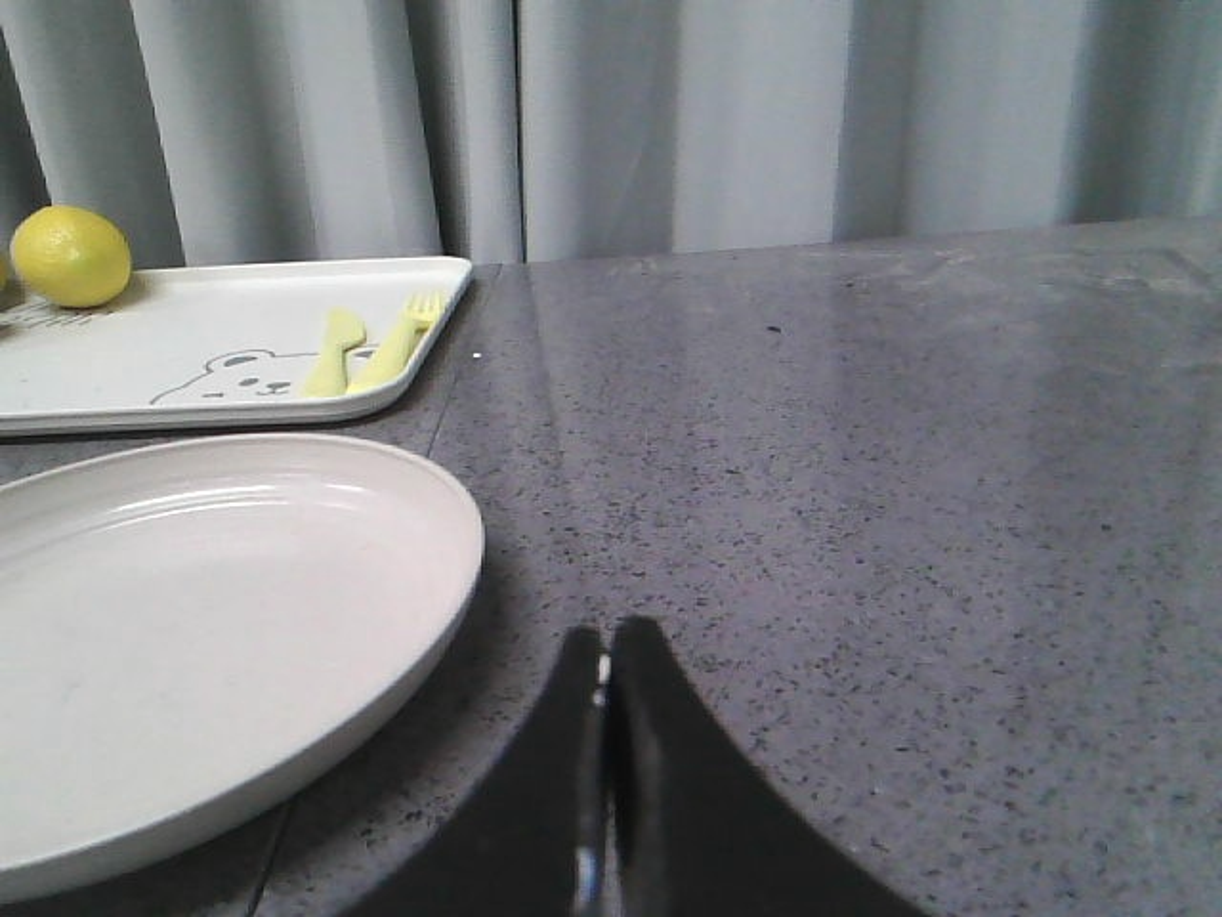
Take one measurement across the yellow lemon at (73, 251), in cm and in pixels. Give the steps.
Actual size ≈ 6.1 cm
Opposite edges: (50, 298), (93, 213)
Size in the image = √((93 - 50)² + (298 - 213)²) = 95 px
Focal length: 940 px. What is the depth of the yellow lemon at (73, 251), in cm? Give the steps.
Distance from the camera = focal length · actual size / size in the image = 940 · 6.1 / 95 = 60.4 cm
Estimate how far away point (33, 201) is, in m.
0.704
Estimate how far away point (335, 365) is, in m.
0.481
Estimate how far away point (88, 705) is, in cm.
25.7
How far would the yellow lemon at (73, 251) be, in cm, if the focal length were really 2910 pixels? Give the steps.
Distance from the camera = focal length · actual size / size in the image = 2910 · 6.1 / 95 = 186.9 cm
